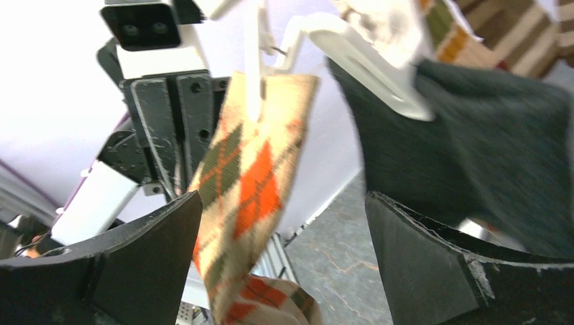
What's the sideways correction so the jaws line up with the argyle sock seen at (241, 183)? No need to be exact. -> left by 0.02 metres
